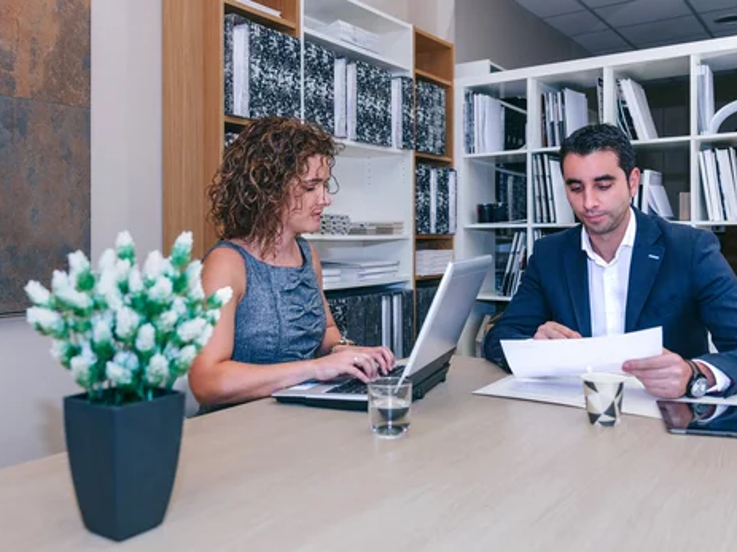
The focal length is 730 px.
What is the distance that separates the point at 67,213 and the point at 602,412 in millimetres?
1636

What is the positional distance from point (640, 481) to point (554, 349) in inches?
17.5

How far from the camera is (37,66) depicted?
81.3 inches

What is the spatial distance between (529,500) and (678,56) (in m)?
2.70

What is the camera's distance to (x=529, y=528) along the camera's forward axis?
0.82 metres

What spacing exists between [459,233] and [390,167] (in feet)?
1.91

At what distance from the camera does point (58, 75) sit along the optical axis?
2.11 metres

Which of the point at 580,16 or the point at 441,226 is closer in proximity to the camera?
the point at 441,226

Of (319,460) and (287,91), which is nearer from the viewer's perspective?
(319,460)

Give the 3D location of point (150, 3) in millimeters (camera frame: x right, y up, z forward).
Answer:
(-737, 920, 2446)

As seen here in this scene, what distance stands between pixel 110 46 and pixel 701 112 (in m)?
2.33

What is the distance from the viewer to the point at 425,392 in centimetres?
151

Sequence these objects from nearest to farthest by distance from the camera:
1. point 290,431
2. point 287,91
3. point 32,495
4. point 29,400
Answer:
point 32,495
point 290,431
point 29,400
point 287,91

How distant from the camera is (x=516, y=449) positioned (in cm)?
112

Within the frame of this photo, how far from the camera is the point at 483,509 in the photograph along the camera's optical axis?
0.87 metres

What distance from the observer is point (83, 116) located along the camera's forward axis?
7.21 feet

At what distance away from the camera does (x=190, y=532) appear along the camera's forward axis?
2.65ft

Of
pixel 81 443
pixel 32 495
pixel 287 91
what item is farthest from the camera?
pixel 287 91

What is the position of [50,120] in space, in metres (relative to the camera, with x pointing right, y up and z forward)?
(-0.93, 0.45, 2.10)

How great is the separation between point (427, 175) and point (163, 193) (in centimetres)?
142

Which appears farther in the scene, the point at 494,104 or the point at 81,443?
the point at 494,104

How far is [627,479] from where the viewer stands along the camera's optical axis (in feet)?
3.23

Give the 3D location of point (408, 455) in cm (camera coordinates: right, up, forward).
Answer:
(6, -27, 109)
